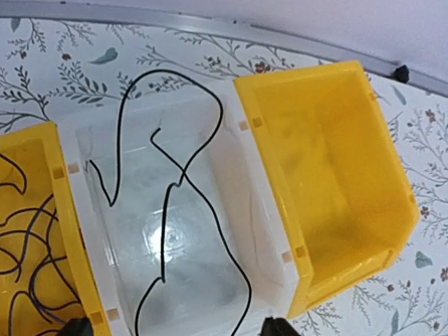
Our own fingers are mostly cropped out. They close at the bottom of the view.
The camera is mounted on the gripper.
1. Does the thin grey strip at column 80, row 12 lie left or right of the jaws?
Left
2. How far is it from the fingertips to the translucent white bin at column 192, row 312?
18 cm
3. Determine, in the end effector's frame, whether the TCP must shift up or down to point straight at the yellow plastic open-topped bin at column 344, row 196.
Down
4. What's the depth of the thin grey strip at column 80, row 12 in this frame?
33 cm
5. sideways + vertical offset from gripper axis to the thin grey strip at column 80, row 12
10 cm left and 9 cm up
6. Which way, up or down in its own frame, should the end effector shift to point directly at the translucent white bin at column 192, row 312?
Down
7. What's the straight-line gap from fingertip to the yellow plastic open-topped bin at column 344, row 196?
26 cm
